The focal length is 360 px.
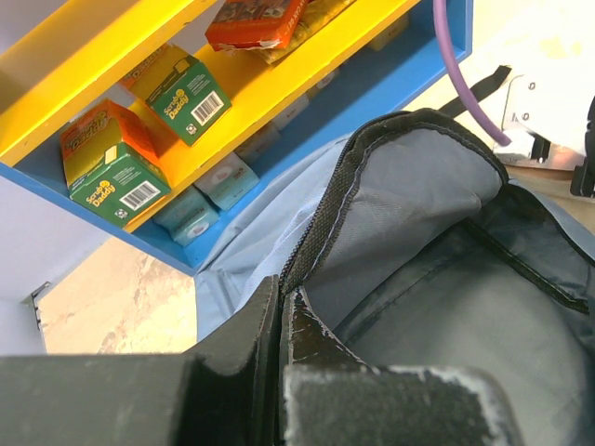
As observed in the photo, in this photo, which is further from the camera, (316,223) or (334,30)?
(334,30)

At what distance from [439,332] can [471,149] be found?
0.618ft

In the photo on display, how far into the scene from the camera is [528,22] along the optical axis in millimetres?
495

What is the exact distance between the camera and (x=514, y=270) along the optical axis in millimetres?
327

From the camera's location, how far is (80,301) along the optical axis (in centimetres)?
57.7

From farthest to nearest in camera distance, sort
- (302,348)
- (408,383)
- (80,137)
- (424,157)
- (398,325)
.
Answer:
(80,137)
(398,325)
(424,157)
(302,348)
(408,383)

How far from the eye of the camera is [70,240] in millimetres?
613

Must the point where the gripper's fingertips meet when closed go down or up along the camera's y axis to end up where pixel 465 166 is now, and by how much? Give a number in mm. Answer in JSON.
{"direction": "up", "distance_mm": 59}

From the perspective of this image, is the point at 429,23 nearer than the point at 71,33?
No

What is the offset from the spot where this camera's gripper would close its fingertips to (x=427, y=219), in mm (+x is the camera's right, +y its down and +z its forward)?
(73, -28, 42)

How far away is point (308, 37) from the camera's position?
0.42 metres

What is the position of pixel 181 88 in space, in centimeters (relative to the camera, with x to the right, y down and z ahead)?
(-12.5, -14.1, 37.0)

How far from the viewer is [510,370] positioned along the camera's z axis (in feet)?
0.97

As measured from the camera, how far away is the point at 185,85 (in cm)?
37.1

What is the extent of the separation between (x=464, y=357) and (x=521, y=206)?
0.14 metres

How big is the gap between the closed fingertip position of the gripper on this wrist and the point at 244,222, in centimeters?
31.6

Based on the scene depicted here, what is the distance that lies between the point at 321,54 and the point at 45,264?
573 millimetres

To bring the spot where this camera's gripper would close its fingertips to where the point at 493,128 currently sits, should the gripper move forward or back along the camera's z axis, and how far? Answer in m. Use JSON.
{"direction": "forward", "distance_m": 0.090}

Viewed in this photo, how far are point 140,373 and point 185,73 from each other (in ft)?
1.27

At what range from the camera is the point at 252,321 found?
0.318 ft

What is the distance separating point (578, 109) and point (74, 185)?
1.339ft

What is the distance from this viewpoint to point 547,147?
237mm

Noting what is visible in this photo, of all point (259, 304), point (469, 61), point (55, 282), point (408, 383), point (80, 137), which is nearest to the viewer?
point (408, 383)

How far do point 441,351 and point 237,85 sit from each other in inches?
14.26

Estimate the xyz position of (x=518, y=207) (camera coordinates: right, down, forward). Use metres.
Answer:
(0.187, -0.016, 0.313)

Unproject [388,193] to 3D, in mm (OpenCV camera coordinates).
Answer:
(38, -15, 164)

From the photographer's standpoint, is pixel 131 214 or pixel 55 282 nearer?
pixel 131 214
